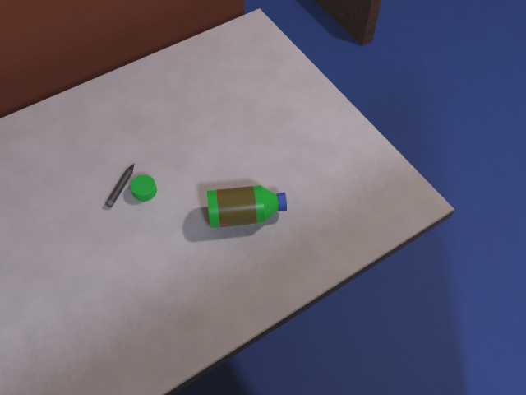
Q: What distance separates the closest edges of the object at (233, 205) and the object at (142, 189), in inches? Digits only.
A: 3.7
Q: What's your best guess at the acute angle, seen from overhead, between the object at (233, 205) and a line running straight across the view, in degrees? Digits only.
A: 7
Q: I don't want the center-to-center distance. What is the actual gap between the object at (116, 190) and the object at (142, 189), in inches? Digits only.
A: 0.5
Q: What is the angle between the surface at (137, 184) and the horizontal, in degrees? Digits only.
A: 0
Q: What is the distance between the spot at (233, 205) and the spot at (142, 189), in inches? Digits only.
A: 6.6
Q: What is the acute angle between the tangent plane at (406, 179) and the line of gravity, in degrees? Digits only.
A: 90
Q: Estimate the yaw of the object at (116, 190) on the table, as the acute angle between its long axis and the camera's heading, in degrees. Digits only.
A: 20
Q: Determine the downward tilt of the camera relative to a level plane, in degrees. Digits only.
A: 58
